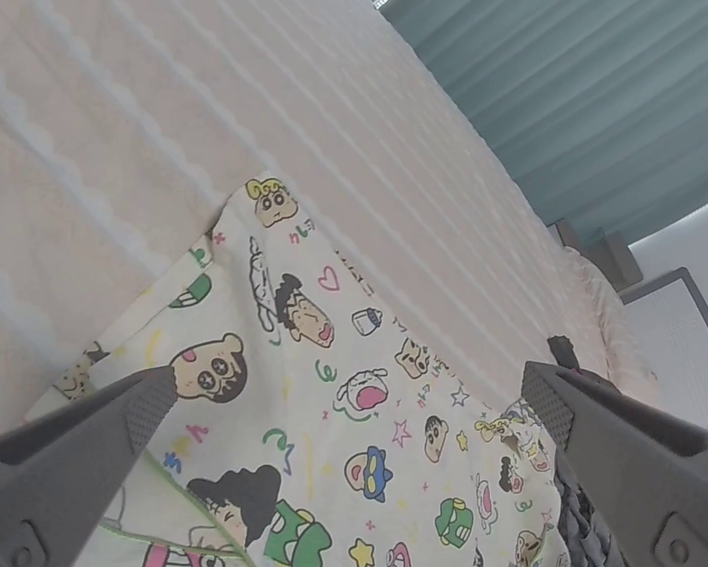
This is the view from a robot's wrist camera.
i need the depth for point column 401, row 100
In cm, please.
I'd say 66.7 cm.

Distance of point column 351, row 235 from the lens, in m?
Looks like 0.364 m.

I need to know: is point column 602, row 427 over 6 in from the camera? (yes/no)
no

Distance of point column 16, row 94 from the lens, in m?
Maybe 0.156 m.

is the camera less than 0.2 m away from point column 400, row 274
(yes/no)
no

